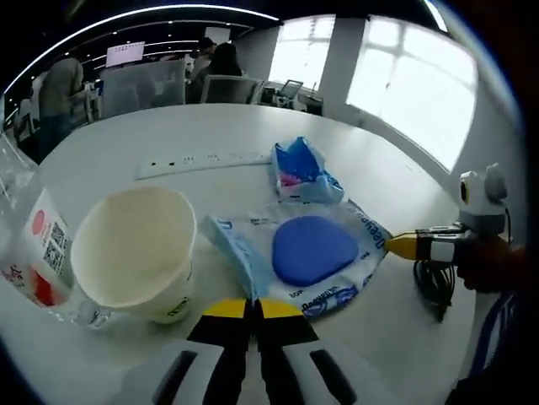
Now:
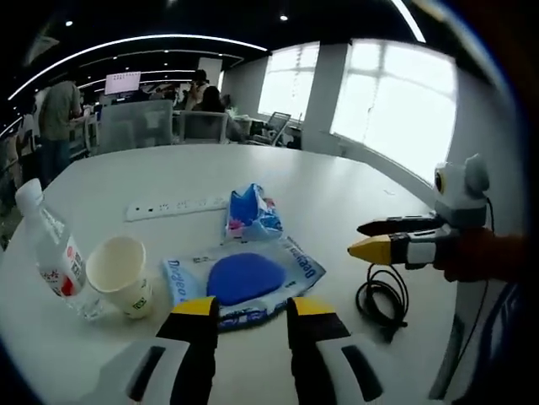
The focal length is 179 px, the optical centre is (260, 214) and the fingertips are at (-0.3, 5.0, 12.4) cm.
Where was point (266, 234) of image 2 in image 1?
[329, 193]
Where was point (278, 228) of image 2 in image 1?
[340, 188]
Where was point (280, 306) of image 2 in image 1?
[366, 281]
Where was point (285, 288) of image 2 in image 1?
[361, 260]
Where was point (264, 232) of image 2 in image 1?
[328, 191]
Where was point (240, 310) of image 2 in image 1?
[327, 292]
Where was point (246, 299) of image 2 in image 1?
[326, 276]
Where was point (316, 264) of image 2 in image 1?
[385, 232]
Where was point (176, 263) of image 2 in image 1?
[228, 226]
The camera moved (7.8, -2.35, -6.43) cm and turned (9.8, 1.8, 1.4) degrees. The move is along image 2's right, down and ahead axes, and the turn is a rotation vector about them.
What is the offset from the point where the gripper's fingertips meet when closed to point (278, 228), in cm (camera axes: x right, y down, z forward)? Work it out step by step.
In image 1: (340, 188)
Lens distortion: too large to triangulate
Depth by eye ≈ 33.5 cm
Right of the camera = (x − centre x) × depth ÷ focal length = (278 − 260) × 33.5 ÷ 179 = 3.4 cm
Down from the camera = (y − centre y) × depth ÷ focal length = (228 − 214) × 33.5 ÷ 179 = 2.6 cm
From the fingertips = (right, down, depth) − fingertips = (3.4, 2.6, 33.5) − (-0.3, 5.0, 12.4) = (3.7, -2.4, 21.1) cm
Between the fingers? no
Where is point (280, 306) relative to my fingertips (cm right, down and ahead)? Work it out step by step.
In image 1: (366, 281)
Lens distortion: too large to triangulate
Depth by eye ≈ 20.4 cm
Right of the camera ≈ 2.6 cm
Down from the camera ≈ 11.5 cm
From the fingertips = (right, down, depth) − fingertips = (2.6, 11.5, 20.4) − (-0.3, 5.0, 12.4) = (2.9, 6.5, 8.0) cm
Between the fingers? no
